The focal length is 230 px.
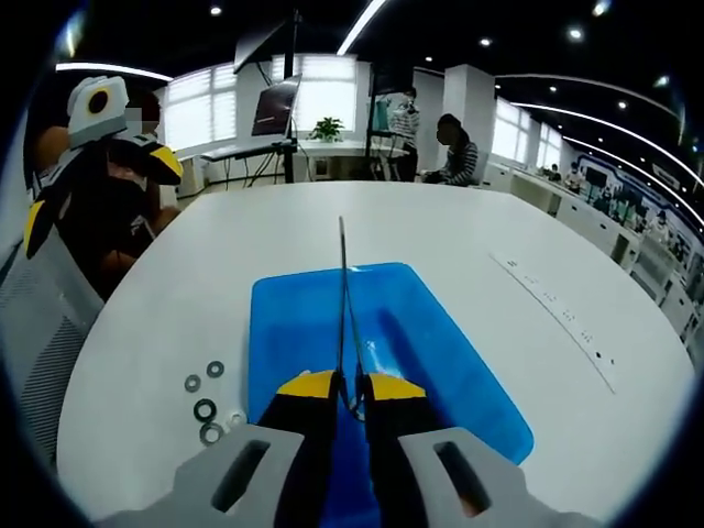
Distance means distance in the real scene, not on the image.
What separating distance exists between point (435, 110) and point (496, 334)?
4.965 metres

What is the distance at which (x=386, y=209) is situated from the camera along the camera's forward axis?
0.463 m

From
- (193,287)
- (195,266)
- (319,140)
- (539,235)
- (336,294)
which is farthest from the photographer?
(319,140)

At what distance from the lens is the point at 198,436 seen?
0.098 m

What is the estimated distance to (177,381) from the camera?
129mm

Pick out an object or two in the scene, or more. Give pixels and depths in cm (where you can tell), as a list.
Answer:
- blue container (451,352): 13.0 cm
- white power strip (561,314)

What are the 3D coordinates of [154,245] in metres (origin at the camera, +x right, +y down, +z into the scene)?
(-0.359, -0.040, 0.303)

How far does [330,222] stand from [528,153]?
20.687ft

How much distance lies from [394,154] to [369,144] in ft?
1.469

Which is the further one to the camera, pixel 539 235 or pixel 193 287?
pixel 539 235

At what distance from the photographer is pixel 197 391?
0.416ft

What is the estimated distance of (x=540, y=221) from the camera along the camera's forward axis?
55.0 centimetres

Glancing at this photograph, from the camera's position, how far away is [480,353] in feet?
0.568

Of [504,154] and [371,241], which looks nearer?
[371,241]

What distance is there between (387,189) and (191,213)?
1.657 feet

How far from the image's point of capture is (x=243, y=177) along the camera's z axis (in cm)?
378.2

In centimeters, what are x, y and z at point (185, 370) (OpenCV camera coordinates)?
(-13.7, 8.3, 13.9)

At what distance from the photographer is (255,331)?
0.126 meters
